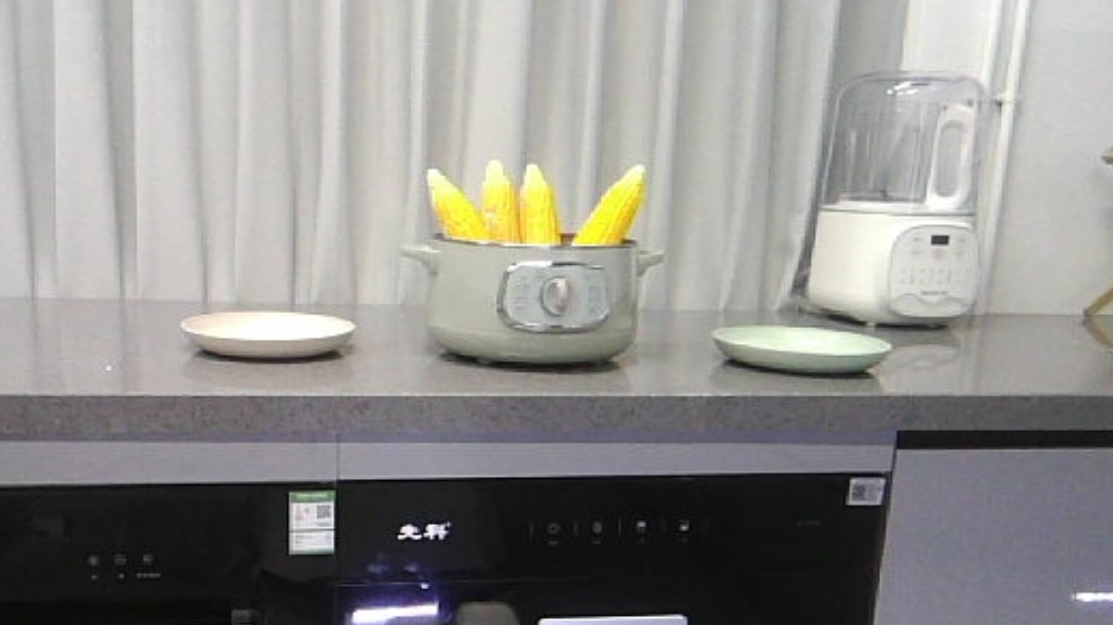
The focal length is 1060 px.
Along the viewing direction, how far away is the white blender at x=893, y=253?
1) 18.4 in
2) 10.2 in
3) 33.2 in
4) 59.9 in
4

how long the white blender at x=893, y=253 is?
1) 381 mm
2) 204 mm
1

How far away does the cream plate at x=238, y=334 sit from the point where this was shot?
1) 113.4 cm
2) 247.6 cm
1

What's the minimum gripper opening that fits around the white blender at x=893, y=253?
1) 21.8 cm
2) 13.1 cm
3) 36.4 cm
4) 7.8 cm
1

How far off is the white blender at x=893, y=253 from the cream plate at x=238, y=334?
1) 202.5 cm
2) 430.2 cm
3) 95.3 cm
3

